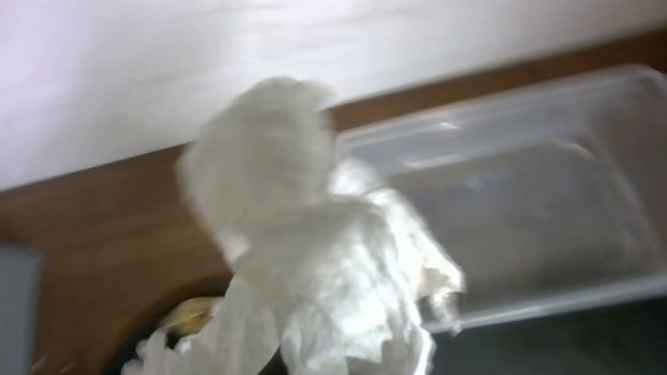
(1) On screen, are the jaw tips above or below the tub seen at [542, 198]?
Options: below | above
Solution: below
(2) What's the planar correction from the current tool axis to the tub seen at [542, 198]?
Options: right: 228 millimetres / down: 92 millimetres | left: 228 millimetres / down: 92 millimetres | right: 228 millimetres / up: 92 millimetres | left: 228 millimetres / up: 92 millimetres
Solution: right: 228 millimetres / down: 92 millimetres
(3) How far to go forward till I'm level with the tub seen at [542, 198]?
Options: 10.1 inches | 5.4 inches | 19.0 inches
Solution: 10.1 inches
